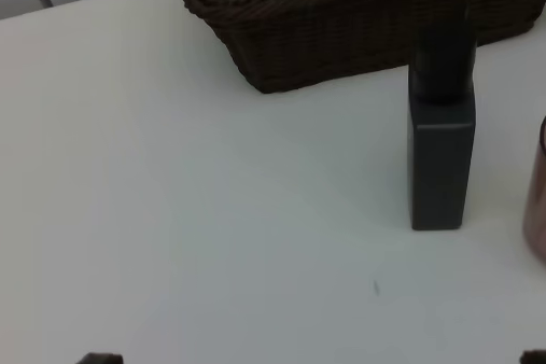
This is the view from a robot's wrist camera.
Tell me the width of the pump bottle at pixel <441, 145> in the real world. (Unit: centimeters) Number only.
3.4

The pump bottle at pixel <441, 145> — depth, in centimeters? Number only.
36.2

